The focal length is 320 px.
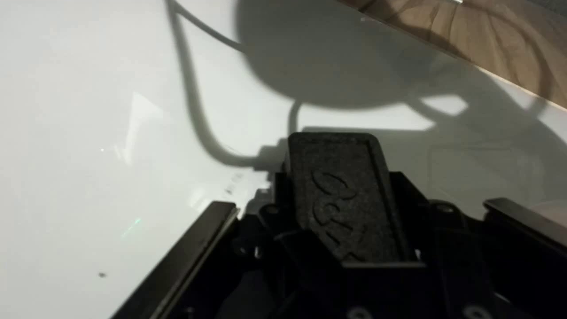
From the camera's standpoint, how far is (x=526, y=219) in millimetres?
116

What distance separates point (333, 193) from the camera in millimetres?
145

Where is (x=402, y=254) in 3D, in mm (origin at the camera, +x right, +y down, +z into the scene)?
(47, 37, 128)

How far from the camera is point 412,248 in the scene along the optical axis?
0.131 meters

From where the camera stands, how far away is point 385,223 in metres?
0.138

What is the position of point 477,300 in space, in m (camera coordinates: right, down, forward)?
(0.043, 0.031, 0.073)

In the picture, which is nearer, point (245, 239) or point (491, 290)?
point (491, 290)

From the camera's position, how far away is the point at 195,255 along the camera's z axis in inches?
3.73

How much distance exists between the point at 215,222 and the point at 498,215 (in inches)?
4.02

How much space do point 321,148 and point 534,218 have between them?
0.089 meters

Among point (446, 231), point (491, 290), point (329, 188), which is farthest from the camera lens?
point (329, 188)

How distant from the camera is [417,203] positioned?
134 mm

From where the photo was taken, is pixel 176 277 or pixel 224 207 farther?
pixel 224 207

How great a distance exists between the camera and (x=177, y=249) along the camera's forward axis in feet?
0.320

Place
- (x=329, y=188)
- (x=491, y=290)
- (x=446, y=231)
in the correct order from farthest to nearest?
(x=329, y=188) > (x=446, y=231) > (x=491, y=290)

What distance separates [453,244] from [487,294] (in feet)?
0.076

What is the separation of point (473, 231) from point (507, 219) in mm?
12

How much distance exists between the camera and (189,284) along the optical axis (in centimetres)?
8.5

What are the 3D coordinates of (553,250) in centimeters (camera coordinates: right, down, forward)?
(8.4, 2.8, 10.1)

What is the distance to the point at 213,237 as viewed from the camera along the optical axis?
10.4cm

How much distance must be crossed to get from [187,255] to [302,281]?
0.114 feet
